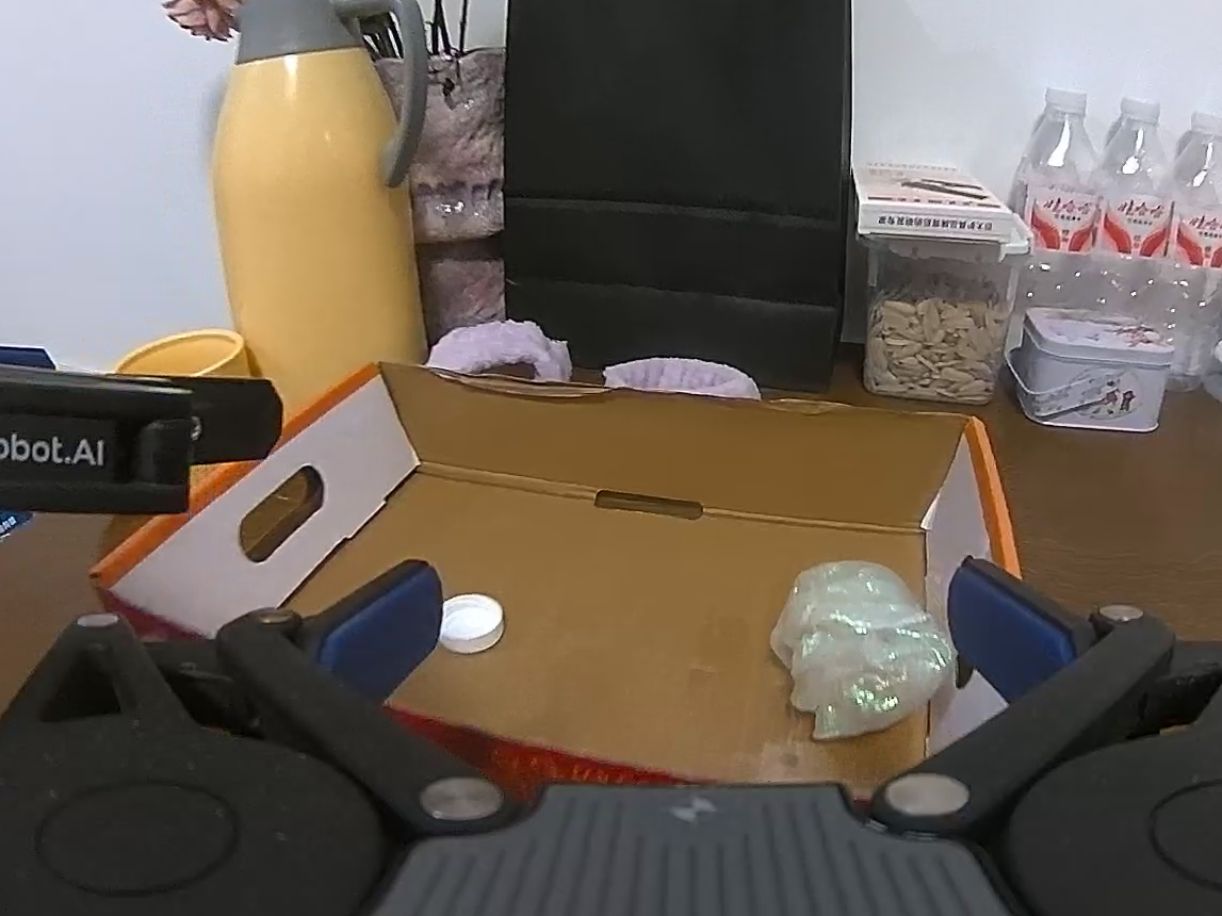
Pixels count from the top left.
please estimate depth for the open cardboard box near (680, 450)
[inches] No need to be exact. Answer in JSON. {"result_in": 16}
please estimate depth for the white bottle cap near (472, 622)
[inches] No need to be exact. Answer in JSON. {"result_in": 13}
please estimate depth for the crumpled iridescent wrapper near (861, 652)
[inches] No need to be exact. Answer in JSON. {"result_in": 10}
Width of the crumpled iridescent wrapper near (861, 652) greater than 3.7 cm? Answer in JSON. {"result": true}
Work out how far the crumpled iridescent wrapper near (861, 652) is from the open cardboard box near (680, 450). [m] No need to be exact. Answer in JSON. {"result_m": 0.18}
